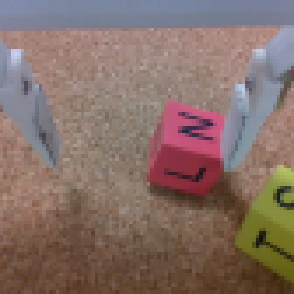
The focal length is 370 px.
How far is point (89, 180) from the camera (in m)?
0.21
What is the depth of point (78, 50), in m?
0.29
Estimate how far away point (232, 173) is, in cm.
22.1
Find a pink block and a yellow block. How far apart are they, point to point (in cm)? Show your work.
Pink block: at (187, 152), depth ~ 17.9 cm
Yellow block: at (264, 232), depth ~ 16.8 cm
Gap across the image ~ 5.0 cm
Depth gap = 17.9 - 16.8 = 1.1 cm
Distance = sqrt(gap across the image**2 + depth gap**2) = sqrt(5.0**2 + 1.1**2) = 5.1 cm
